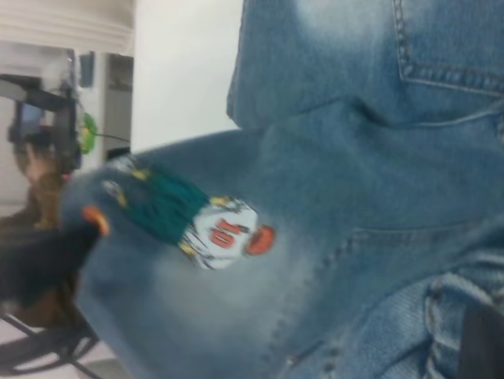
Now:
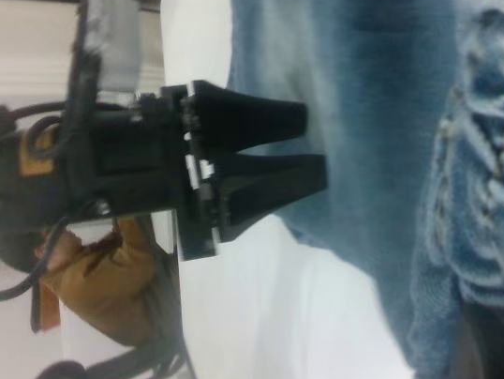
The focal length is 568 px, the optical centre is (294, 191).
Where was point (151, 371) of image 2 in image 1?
[54, 355]
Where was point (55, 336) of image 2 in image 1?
out of view
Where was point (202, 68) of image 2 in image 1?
[190, 23]
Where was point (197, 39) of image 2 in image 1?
out of view
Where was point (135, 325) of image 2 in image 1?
[44, 305]
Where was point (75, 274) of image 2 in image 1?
out of view
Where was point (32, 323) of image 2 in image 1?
out of view
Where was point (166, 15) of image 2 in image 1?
out of view
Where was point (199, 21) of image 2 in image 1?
out of view
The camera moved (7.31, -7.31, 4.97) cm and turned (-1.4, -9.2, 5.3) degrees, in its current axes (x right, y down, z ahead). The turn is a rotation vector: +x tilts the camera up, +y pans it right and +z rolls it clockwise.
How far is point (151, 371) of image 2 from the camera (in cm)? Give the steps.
Same point in image 1: (54, 355)
Lens distortion: small
Without the rotation = (54, 355) rotated by (1.4, 9.2, -5.3) degrees = (171, 348)
Shift in y = 348 - 371 = -23 px
Pixels from centre = 348 - 191 = 157 px
Depth = (focal length · move down - pixels from centre · move ahead) / shift = (568 · (-7.31) - 157 · 4.97) / (-23) = (-4152.08 - 780.29) / (-23) = -4932.37 / (-23) = 214.5 cm
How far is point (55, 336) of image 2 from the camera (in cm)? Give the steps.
Same point in image 1: out of view, so can't triangulate
Depth by eye ≈ 318.2 cm
